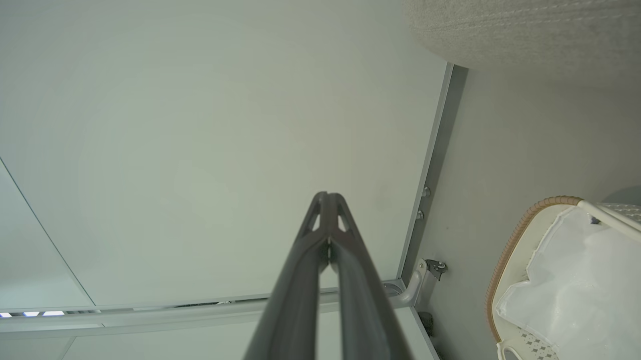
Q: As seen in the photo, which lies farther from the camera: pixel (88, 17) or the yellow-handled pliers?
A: Can't see any yellow-handled pliers
Q: In this picture, how far from the camera is pixel (162, 113)? In cm, please. Digits only.
A: 60.2
Q: Depth of the basket from the viewer? In cm, please. Digits only.
A: 36.8
